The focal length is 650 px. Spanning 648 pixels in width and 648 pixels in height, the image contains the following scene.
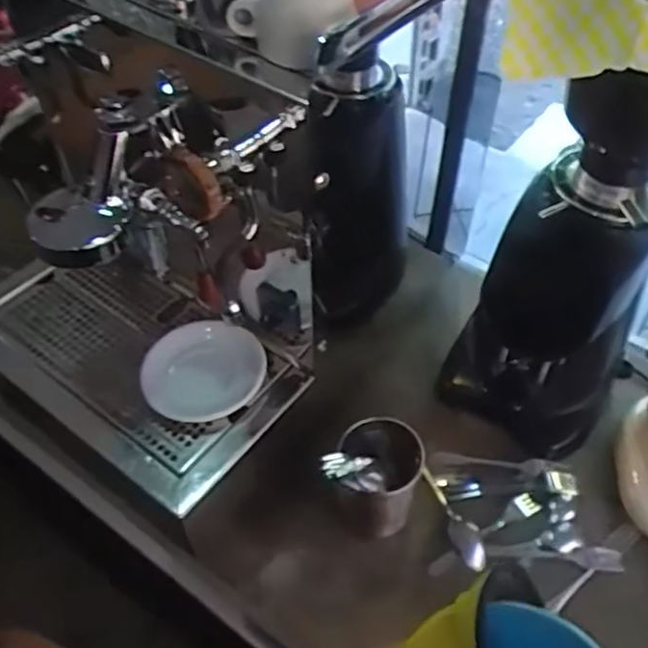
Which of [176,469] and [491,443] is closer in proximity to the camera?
[176,469]

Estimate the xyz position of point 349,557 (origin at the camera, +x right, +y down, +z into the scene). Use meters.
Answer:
(0.032, 0.269, 0.773)

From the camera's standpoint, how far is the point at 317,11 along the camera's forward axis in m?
0.502

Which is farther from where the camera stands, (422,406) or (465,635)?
(422,406)

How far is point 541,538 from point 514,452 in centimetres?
10.9

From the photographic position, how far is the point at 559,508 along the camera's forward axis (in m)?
0.813

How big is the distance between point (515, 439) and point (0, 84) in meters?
1.122

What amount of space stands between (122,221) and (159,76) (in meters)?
0.149

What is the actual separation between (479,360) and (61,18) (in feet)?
2.215

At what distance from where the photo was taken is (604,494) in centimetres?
81.7

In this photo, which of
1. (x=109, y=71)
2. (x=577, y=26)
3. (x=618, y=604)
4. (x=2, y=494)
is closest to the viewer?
(x=577, y=26)

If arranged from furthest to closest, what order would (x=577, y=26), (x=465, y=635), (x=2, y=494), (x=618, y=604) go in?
(x=2, y=494) → (x=618, y=604) → (x=577, y=26) → (x=465, y=635)

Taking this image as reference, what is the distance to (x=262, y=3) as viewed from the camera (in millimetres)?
514

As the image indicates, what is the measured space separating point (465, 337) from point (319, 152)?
35.7 cm

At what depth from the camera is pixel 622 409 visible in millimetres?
912

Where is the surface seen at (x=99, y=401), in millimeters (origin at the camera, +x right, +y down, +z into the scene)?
(-245, 83, 741)

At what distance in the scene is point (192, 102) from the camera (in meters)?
0.630

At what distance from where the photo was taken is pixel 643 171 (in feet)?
2.064

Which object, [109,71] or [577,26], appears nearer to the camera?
[577,26]

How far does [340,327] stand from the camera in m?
1.061

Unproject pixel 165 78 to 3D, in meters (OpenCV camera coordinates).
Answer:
(-0.159, -0.247, 0.647)

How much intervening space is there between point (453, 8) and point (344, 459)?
204.0 centimetres

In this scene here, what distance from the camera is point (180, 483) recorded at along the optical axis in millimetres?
682
